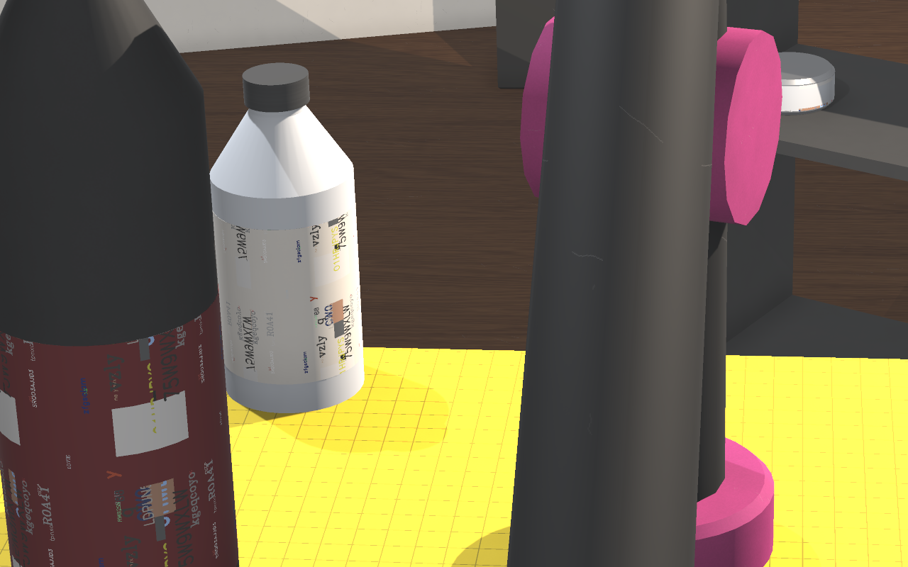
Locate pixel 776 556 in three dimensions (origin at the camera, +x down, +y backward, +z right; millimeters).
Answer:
(114, -1117, 134)

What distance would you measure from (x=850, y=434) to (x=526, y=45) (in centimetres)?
302.1

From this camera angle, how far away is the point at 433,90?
4245 mm

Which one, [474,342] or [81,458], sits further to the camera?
[474,342]

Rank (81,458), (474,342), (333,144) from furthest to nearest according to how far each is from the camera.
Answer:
(474,342)
(333,144)
(81,458)

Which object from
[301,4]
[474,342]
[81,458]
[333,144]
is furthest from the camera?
[301,4]

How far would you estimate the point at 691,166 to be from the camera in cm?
90.0

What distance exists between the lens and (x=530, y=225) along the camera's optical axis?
3.737 m

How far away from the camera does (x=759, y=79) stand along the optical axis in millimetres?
1029

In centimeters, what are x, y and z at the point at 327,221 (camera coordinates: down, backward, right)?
(-2.8, -122.0, -5.8)

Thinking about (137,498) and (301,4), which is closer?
(137,498)

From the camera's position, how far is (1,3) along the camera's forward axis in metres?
4.364

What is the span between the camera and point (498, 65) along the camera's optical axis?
4.222 meters

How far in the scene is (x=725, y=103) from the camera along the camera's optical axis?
0.998 m

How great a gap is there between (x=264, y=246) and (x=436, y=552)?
17.6 centimetres

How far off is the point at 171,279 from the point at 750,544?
0.899 ft

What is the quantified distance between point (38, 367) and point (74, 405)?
0.019 meters

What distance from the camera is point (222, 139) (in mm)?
4076

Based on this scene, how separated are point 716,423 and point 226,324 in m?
0.273

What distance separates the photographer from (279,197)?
1207mm

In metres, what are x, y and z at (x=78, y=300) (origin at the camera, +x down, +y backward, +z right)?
(0.006, -0.955, -0.134)

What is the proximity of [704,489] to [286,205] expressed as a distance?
0.800ft
